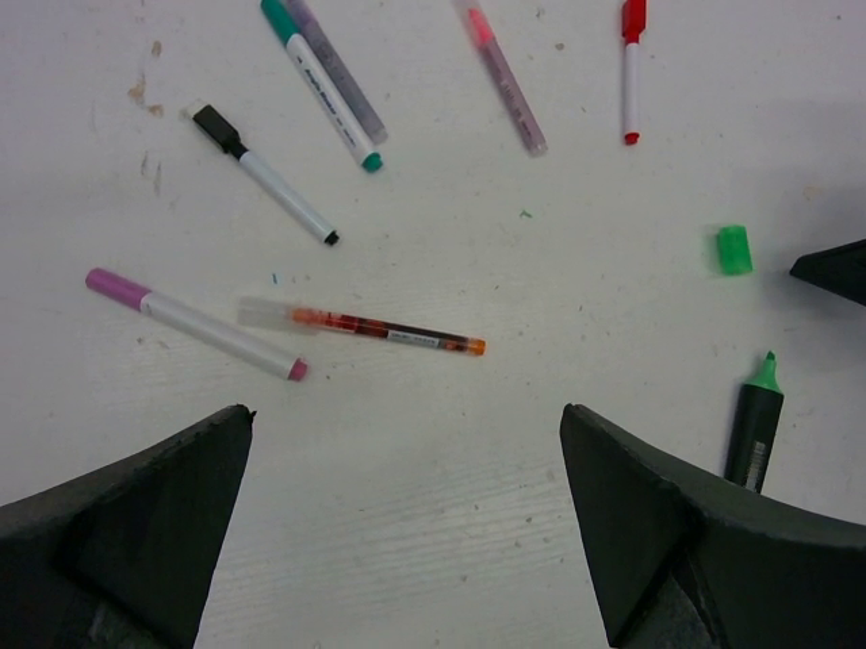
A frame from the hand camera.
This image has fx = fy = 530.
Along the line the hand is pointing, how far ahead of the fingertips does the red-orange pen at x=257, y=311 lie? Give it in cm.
About 12.3 centimetres along the axis.
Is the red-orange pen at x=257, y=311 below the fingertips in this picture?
No.
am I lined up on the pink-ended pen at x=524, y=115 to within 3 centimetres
No.
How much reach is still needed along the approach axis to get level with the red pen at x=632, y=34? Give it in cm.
Estimated 31.2 centimetres.
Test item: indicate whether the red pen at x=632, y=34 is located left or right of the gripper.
Going by the photo, right.
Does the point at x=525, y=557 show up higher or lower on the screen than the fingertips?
In the photo, the point at x=525, y=557 appears lower than the fingertips.
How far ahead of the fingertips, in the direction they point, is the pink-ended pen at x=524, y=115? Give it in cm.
Close to 24.6 centimetres.
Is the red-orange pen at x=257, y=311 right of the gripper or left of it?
Easy: left.
